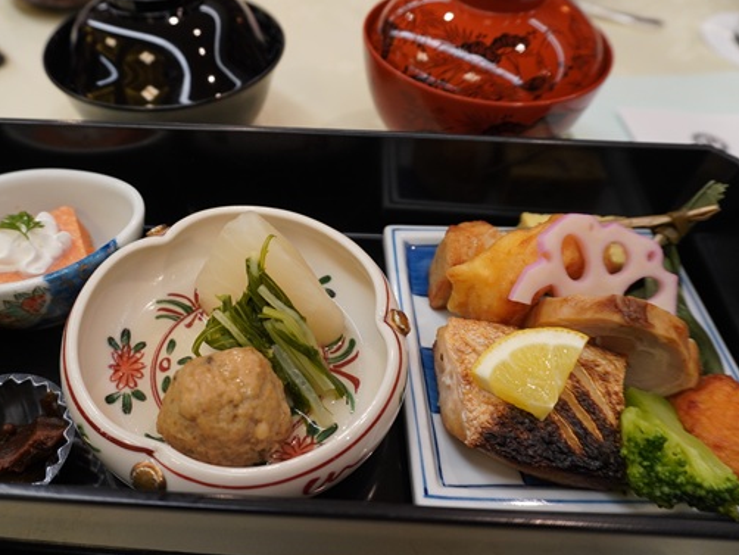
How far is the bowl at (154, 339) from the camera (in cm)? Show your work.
Edges: (59, 352), (406, 350)
Physical size ≈ 12.8 cm
Size in the image = √((406 − 59)² + (352 − 350)²) = 347 px
Focal length ≈ 590 px
Depth = focal length × physical size / size in the image = 590 × 12.8 / 347 = 21.8 cm
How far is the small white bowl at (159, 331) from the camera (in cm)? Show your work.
Edges: (59, 352), (406, 350)
Physical size ≈ 12.8 cm
Size in the image = √((406 − 59)² + (352 − 350)²) = 347 px
Depth = focal length × physical size / size in the image = 590 × 12.8 / 347 = 21.8 cm
